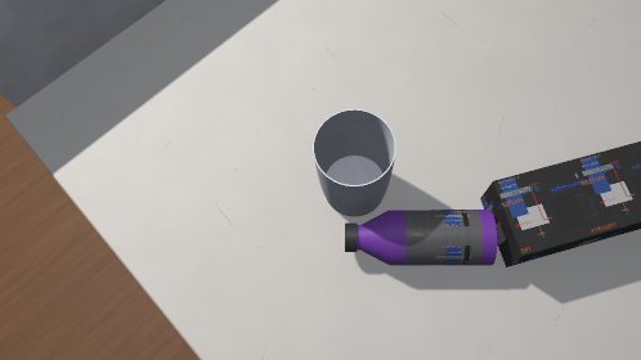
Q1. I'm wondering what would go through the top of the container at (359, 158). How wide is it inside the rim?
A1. 76 millimeters

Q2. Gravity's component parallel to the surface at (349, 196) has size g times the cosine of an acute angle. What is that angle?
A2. 1°

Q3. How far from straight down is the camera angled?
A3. 19°

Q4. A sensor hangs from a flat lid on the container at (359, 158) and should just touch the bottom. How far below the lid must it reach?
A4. 114 millimeters

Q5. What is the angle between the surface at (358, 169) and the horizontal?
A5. 0°

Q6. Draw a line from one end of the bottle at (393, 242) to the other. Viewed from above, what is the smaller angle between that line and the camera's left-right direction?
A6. 1°

